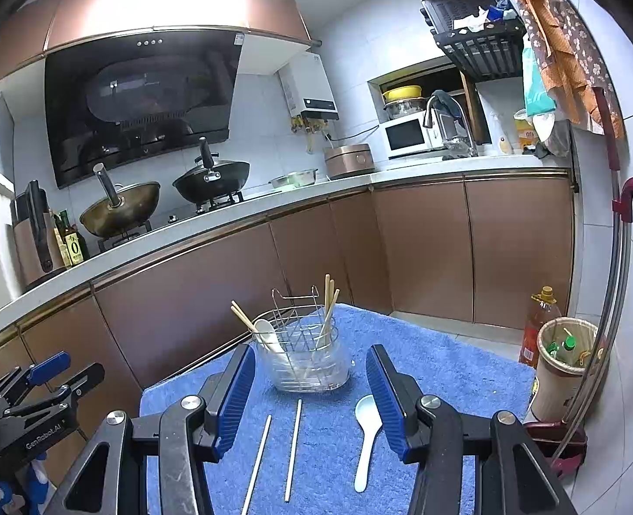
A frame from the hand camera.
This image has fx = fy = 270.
[request] How far apart are pixel (441,339) and pixel (167,215) in real space, point to point? Give it in meters. Number only.
[reply] 1.206
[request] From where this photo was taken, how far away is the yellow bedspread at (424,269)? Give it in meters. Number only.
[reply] not visible
[request] How far does pixel (153,148) lie from the point of view of this shot? Give it in meters. Number only.
[reply] 1.002
[request] As seen in the photo, which lies farther from the camera: pixel (157,266) or the oil bottle at (534,327)?
[reply] oil bottle at (534,327)
[request] How far is the white spoon at (268,334) from me, looking through this camera? Give it in meters. Number only.
[reply] 0.438
[request] Which is more close to camera, pixel (414,250) or the blue towel at (445,371)?
[reply] blue towel at (445,371)
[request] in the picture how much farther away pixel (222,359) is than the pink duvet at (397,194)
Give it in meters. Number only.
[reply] no pink duvet visible
